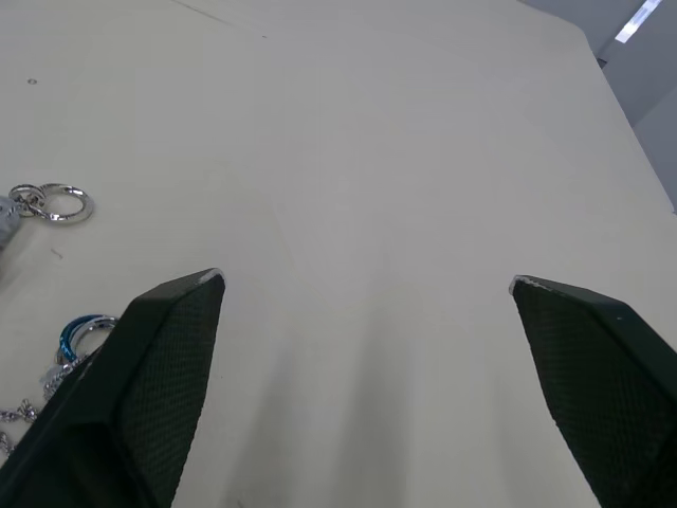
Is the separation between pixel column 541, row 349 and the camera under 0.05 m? No.
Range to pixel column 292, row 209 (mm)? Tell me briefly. Pixel column 292, row 209 lies at roughly 187 mm from the camera.
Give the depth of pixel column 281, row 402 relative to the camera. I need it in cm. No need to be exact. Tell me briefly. Measured from the camera, pixel column 281, row 402 is 13 cm away.
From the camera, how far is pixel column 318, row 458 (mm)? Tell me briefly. From where the picture was taken, pixel column 318, row 458 is about 127 mm away.
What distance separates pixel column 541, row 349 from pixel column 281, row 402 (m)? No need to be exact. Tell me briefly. The distance separating pixel column 541, row 349 and pixel column 281, row 402 is roughly 0.08 m.
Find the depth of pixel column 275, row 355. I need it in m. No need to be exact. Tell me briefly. Looking through the camera, pixel column 275, row 355 is about 0.14 m away.
